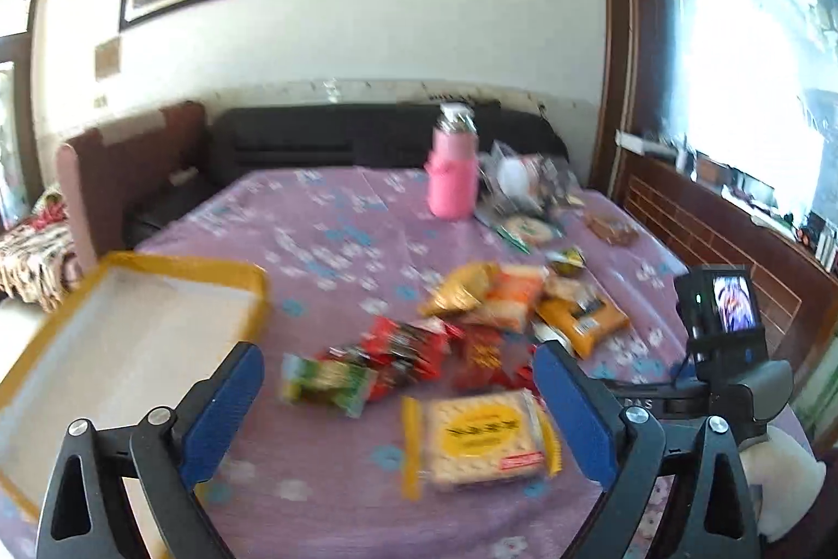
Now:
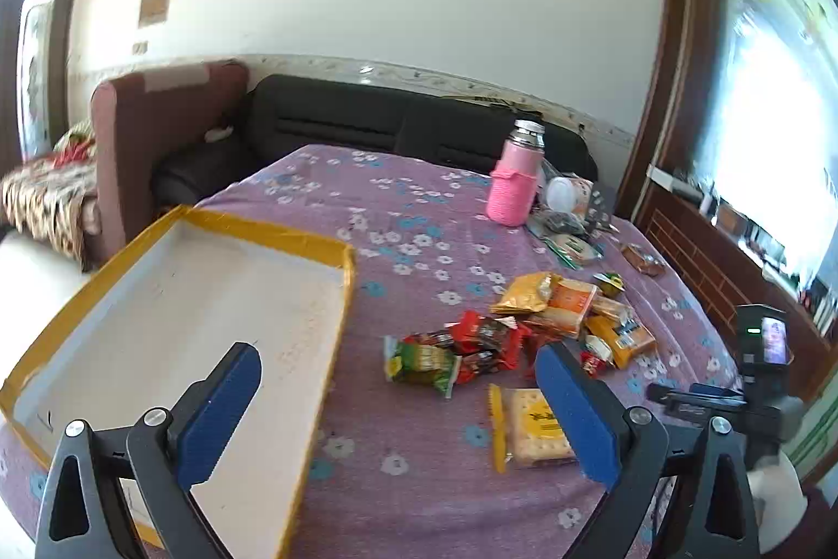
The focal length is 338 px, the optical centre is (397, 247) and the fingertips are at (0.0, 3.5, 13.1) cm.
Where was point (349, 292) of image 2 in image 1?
[258, 314]
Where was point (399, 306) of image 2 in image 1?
[319, 322]
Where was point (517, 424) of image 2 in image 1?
[432, 443]
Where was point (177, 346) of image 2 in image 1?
[114, 384]
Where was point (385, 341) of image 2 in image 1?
[287, 362]
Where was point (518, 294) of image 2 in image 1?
[450, 291]
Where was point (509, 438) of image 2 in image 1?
[424, 459]
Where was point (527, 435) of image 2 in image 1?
[443, 455]
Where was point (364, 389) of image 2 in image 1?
[269, 412]
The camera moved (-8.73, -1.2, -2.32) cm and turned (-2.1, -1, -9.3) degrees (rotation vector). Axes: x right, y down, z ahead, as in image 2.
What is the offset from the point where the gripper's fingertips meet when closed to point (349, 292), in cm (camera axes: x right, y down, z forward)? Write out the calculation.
In image 1: (258, 314)
Lens distortion: too large to triangulate
Depth ≈ 29.9 cm
Right of the camera = (x - centre x) × depth / focal length = (349 - 397) × 29.9 / 338 = -4.2 cm
Down from the camera = (y - centre y) × depth / focal length = (292 - 247) × 29.9 / 338 = 4.0 cm
From the fingertips = (right, down, depth) - fingertips = (-4.2, 4.0, 29.9) - (0.0, 3.5, 13.1) = (-4.2, 0.5, 16.8) cm
Between the fingers? no
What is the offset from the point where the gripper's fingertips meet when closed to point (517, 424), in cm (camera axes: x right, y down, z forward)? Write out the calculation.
In image 1: (432, 443)
Lens distortion: too large to triangulate
Depth ≈ 23.1 cm
Right of the camera ≈ 9.6 cm
Down from the camera ≈ 14.2 cm
From the fingertips = (right, down, depth) - fingertips = (9.6, 14.2, 23.1) - (0.0, 3.5, 13.1) = (9.6, 10.7, 10.0) cm
Between the fingers? no
